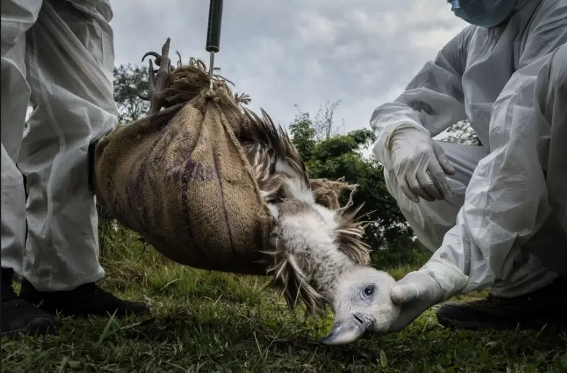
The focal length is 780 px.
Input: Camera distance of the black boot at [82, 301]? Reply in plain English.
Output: The estimated depth of the black boot at [82, 301] from the camera is 184 cm.
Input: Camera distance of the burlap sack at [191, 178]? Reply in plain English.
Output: The estimated depth of the burlap sack at [191, 178] from the camera is 148 cm.
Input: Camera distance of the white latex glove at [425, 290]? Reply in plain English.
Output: The estimated depth of the white latex glove at [425, 290] from the camera is 145 cm.
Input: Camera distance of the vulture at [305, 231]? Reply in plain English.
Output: The estimated depth of the vulture at [305, 231] from the camera is 150 cm.
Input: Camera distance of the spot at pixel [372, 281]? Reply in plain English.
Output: The estimated depth of the spot at pixel [372, 281] from the camera is 144 cm.
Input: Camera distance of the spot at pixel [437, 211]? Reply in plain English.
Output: The estimated depth of the spot at pixel [437, 211] from the camera is 208 cm.
